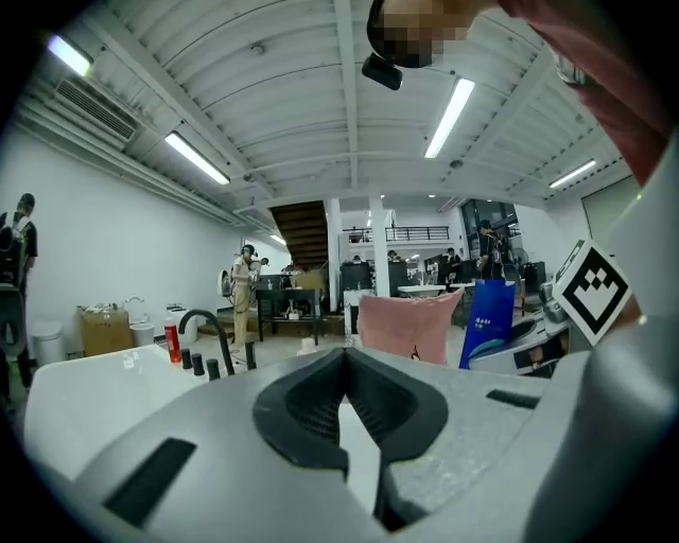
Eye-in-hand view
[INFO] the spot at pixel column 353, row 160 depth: 2.19 meters.
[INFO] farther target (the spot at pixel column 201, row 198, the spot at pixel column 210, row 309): The spot at pixel column 210, row 309.
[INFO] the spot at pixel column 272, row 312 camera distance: 2.83 meters.
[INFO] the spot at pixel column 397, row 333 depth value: 0.80 meters.
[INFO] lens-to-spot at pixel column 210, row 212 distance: 2.98 meters.
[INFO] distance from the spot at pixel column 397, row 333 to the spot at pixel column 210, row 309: 4.14 meters.
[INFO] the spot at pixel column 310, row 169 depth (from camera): 2.60 meters.
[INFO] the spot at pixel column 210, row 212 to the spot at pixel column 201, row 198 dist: 0.64 meters.
